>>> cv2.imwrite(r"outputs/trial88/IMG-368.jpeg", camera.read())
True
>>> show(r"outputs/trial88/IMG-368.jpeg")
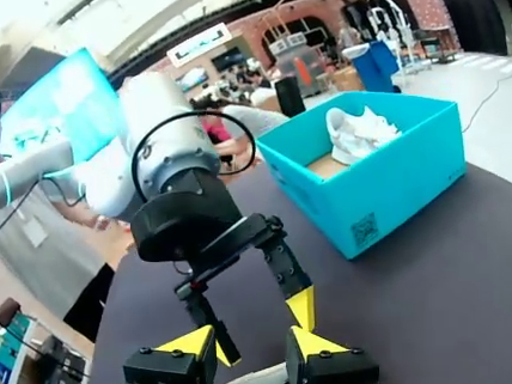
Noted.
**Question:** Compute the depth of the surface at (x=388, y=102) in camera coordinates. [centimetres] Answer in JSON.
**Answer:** {"value_cm": 47.2}

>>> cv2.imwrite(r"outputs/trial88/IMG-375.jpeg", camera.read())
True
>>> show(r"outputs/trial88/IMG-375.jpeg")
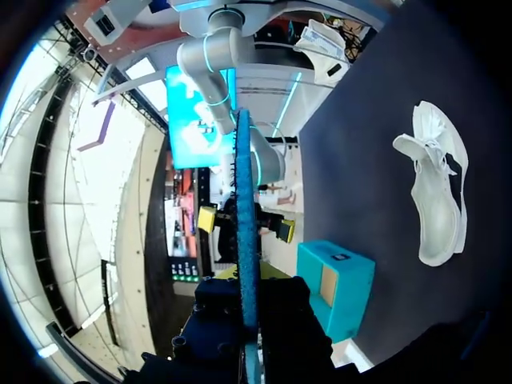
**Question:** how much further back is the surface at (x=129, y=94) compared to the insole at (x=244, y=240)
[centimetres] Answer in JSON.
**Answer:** {"value_cm": 314.0}

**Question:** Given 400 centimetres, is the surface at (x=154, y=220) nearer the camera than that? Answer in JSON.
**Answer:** {"value": false}

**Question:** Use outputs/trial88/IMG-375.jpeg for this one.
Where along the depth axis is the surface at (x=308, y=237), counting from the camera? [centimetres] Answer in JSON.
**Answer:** {"value_cm": 94.7}

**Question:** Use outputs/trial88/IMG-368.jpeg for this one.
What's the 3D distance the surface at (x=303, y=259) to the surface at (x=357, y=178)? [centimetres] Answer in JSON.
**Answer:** {"value_cm": 17.4}

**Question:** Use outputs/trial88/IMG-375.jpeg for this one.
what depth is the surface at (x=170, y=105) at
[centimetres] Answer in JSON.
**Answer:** {"value_cm": 125.7}

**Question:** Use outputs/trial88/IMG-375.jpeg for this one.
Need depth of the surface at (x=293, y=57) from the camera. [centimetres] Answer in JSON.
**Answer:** {"value_cm": 148.0}

